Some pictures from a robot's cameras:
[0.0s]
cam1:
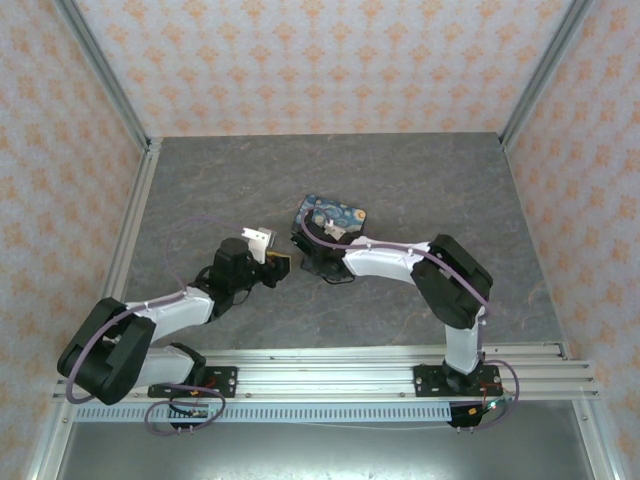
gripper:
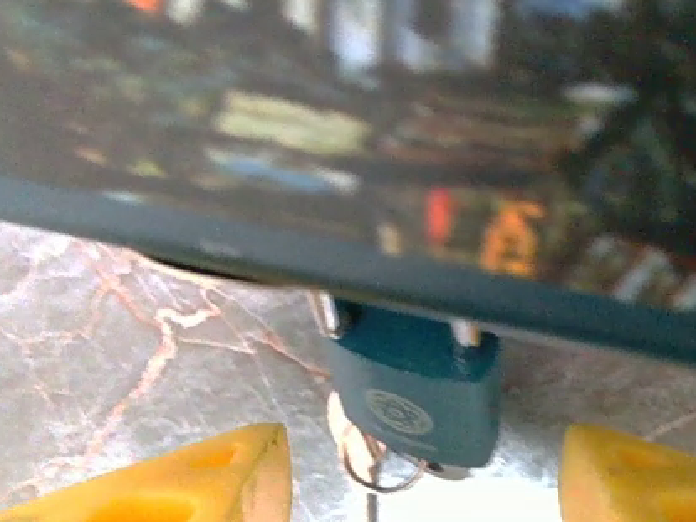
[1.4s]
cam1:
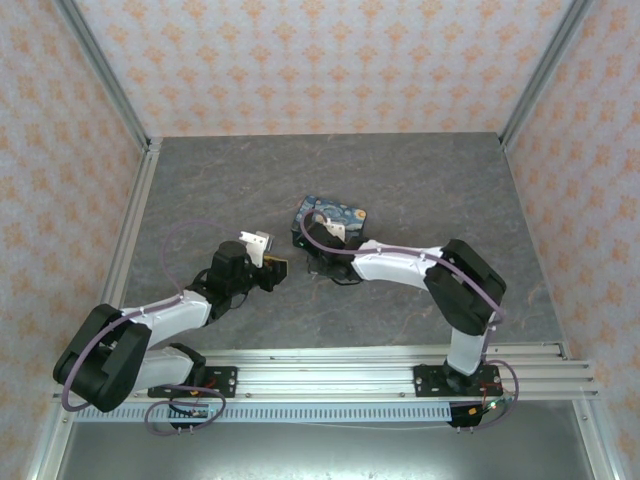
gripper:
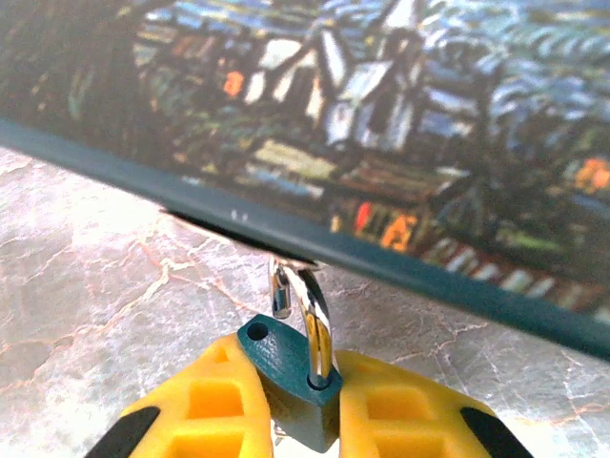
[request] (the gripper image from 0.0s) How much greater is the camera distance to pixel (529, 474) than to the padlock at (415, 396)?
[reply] 2.4 cm
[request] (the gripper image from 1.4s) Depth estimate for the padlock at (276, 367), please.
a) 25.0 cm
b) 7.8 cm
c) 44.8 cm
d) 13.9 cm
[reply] b
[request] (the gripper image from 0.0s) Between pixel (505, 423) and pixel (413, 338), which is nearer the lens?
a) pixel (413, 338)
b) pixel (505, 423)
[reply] a
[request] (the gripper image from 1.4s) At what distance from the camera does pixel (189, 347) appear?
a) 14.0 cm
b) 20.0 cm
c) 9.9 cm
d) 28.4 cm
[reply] a
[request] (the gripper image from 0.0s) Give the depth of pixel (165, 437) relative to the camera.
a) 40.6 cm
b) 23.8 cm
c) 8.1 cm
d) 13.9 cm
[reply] d
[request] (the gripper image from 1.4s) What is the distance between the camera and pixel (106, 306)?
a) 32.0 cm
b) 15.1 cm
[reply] b
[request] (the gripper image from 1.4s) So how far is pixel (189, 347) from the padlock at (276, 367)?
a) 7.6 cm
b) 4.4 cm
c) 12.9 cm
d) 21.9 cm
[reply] a
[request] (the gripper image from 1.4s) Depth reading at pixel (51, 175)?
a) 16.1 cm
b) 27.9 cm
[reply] a
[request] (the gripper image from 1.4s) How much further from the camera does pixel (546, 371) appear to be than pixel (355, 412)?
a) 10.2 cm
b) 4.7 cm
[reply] b
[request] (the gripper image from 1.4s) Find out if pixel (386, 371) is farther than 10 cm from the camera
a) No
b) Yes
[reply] a
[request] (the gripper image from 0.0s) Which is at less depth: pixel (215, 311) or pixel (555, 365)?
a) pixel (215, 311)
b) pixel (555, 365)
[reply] b
